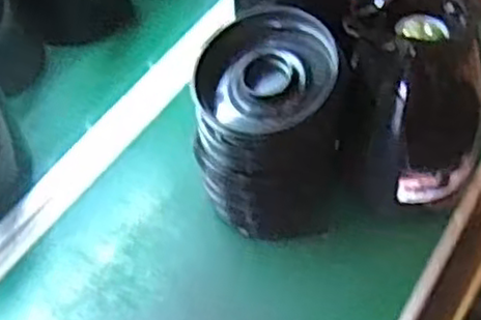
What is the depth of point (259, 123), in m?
0.605
